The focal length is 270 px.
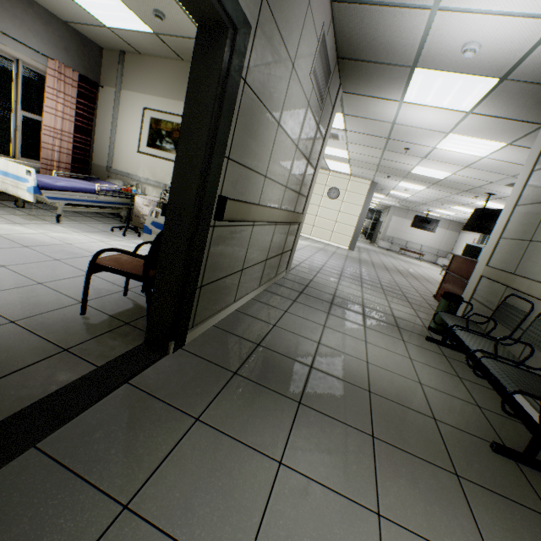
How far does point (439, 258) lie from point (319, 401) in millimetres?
20922

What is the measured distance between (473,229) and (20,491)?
11.5m

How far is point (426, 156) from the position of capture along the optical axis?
22.2 feet

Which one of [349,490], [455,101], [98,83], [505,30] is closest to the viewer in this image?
[349,490]

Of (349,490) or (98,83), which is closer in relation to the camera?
(349,490)

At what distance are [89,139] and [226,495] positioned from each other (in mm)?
6974

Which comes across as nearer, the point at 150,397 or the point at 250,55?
the point at 150,397

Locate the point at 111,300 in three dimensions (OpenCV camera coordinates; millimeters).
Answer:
(-1478, 278, 2510)

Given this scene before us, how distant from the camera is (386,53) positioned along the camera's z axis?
3293mm

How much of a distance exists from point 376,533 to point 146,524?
97cm

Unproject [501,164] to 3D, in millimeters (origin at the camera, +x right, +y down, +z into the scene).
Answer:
(5021, -2304, 5875)

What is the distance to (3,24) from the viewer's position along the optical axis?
4.17m

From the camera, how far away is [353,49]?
339cm

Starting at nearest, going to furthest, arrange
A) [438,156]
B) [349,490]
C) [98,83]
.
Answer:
[349,490] → [98,83] → [438,156]

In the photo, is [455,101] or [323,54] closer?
[323,54]

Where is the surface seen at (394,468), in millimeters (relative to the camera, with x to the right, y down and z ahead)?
(709, 1134, 1548)

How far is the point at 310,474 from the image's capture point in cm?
138

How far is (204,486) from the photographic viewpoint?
3.90ft

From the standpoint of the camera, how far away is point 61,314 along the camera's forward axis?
2107 millimetres

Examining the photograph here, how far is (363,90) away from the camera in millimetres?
4355

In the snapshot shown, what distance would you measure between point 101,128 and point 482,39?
6.73 m

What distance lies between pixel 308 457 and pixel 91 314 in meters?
1.93

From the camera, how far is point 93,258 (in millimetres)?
2039
